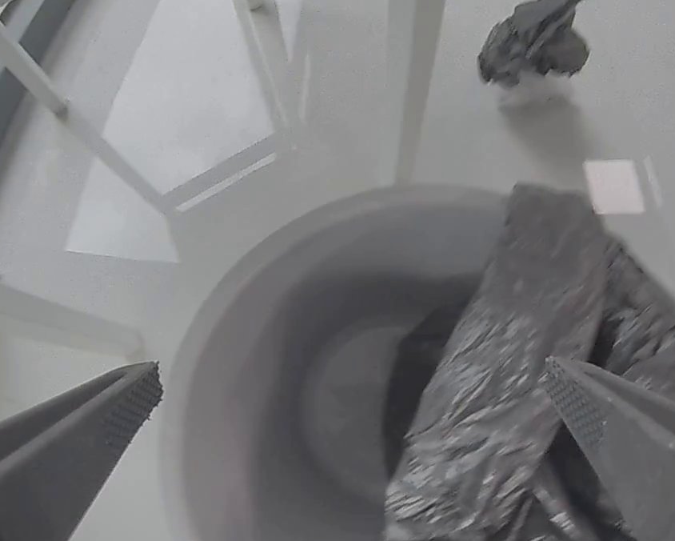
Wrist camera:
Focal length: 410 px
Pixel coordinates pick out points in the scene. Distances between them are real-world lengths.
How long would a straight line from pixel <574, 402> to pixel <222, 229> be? roughly 16.1 inches
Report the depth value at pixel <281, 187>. 18.2 inches from the camera.
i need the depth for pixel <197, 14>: 21.2 inches from the camera.
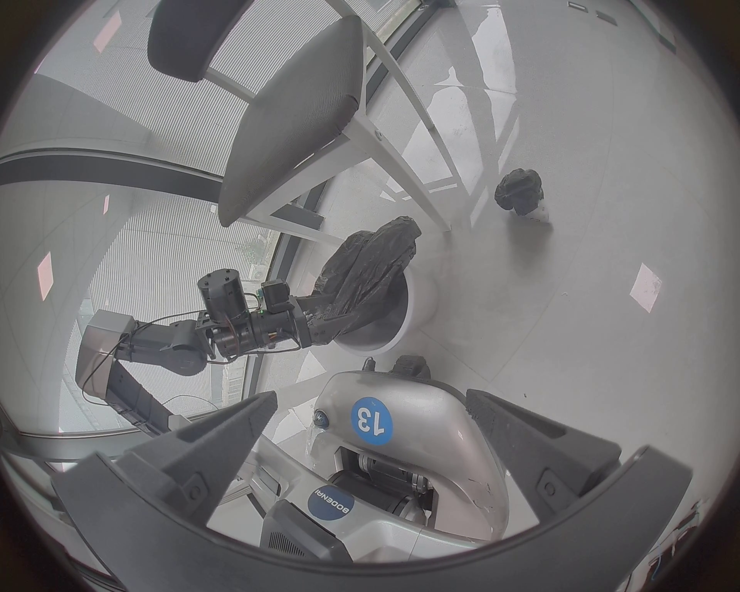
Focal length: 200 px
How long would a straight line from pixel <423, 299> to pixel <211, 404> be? roughly 60.8 inches
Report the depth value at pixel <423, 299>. 15.4 inches from the camera.
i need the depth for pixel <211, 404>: 41.3 inches from the camera.
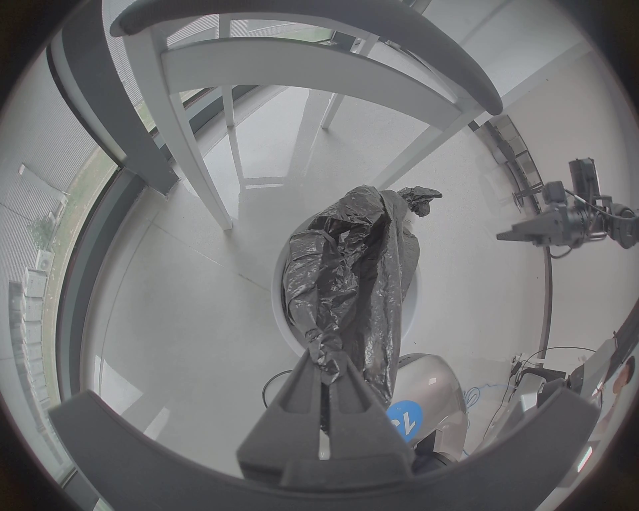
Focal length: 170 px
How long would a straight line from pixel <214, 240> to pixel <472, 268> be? roughly 40.2 inches
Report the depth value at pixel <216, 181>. 16.4 inches from the camera.
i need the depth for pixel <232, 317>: 14.9 inches from the camera.
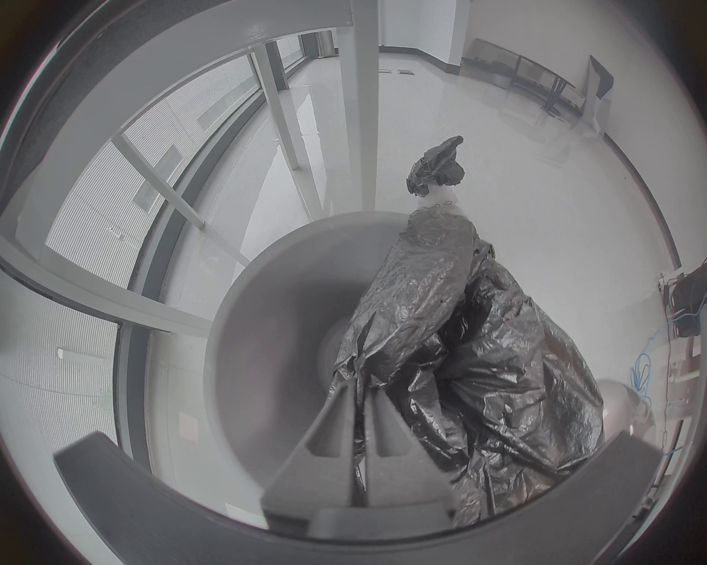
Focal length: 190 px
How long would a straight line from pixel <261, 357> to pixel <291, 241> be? roughly 4.1 inches
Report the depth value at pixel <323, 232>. 5.8 inches from the camera.
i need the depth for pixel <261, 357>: 6.0 inches from the camera.
